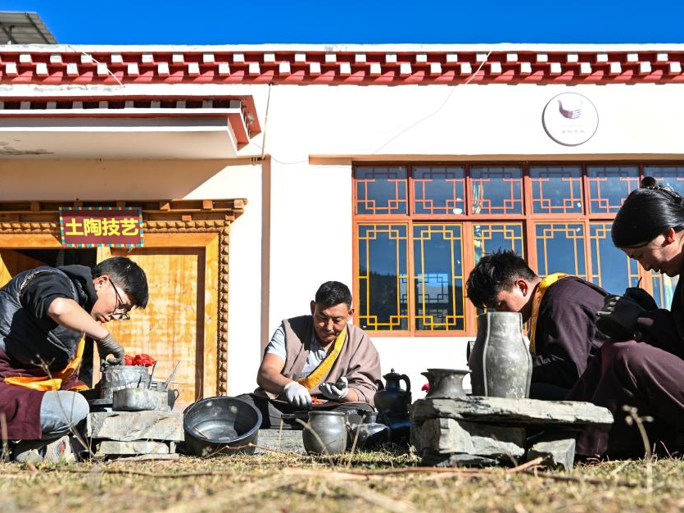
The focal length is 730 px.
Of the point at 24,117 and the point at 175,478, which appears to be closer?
the point at 175,478

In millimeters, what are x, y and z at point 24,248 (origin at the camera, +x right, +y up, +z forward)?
(-3332, 81, 7726)

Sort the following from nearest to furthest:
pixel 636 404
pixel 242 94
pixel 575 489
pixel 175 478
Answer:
pixel 575 489
pixel 175 478
pixel 636 404
pixel 242 94

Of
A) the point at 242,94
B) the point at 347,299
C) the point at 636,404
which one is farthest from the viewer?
the point at 242,94

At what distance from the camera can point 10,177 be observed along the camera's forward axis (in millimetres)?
7530

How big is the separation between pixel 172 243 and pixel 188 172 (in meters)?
0.75

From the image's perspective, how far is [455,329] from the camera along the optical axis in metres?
7.32

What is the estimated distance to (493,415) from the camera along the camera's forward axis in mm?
2803

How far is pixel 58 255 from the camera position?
9.06 m

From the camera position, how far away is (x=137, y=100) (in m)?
6.86

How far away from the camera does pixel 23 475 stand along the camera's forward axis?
292cm

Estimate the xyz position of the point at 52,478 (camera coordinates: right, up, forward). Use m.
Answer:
(-1.08, -0.83, 2.74)

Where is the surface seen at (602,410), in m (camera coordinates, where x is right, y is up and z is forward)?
(1.02, -0.60, 2.86)

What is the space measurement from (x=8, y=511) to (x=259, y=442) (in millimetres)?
2997

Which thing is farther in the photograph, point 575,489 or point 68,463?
point 68,463

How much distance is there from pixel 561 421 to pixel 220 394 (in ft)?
16.0

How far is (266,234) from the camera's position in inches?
291

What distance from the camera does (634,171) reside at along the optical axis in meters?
7.56

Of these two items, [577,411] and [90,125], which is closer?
[577,411]

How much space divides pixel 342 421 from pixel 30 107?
180 inches

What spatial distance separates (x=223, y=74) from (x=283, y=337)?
3.23 metres

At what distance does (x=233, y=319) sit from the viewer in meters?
7.27

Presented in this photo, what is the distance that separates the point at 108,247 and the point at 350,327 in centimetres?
313
